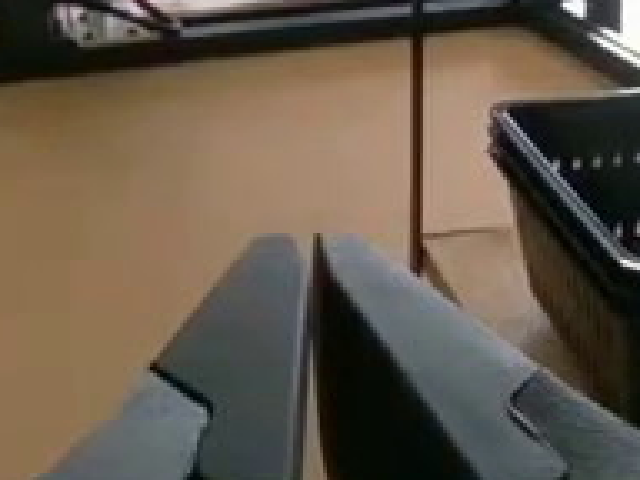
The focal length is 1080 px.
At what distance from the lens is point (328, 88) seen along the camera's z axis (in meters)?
0.66

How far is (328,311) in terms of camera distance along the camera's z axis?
3.67 inches

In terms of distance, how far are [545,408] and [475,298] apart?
374 mm

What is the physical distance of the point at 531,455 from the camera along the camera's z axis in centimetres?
6.8

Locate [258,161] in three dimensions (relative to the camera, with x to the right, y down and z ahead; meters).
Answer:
(-0.033, -0.042, 0.569)

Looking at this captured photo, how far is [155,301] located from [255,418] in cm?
38.7

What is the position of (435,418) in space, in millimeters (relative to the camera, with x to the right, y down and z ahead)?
(7, 11, 72)

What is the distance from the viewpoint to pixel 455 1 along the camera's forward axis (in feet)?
2.57

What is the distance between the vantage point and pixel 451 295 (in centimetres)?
45.1

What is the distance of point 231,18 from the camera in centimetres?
75.7

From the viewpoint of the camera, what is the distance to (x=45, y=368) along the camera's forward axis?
16.11 inches

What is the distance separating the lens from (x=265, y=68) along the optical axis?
2.269 feet

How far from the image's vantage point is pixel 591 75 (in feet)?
2.21

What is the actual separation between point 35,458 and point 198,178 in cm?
21.4

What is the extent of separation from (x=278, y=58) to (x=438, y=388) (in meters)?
0.64

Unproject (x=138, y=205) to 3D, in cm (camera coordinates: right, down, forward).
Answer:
(-8.9, -1.7, 52.4)
